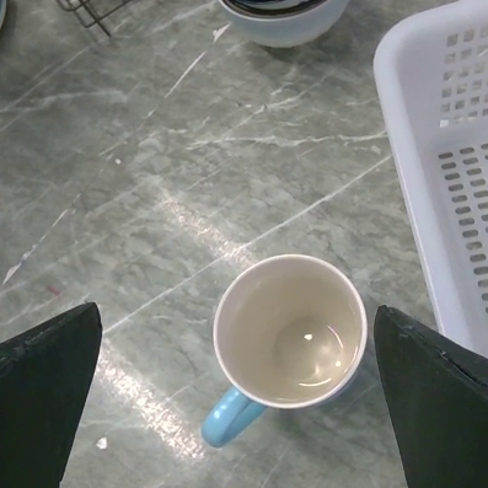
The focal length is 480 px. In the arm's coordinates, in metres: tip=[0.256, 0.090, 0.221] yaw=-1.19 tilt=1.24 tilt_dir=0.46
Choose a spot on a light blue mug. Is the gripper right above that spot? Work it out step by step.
Light blue mug: pixel (289, 334)
Going straight down, the gripper lands at: (312, 384)
Error right in the picture ≈ -0.015 m
Error up in the picture ≈ 0.035 m
Picture right, in the arm's axes = (cos(yaw), sin(yaw)) = (cos(-1.19), sin(-1.19)) = (0.372, -0.928)
Picture up, in the arm's axes = (-sin(yaw), cos(yaw)) = (0.928, 0.372)
Move = error right × picture right + error up × picture up = -0.015 × (0.372, -0.928) + 0.035 × (0.928, 0.372) = (0.027, 0.027) m
Target = tip + move = (0.256, 0.090) + (0.027, 0.027) = (0.283, 0.117) m
Distance to move = √(0.027² + 0.027²) = 0.038 m
Lined up (within 0.02 m)? 0.038 ≥ 0.02, so no
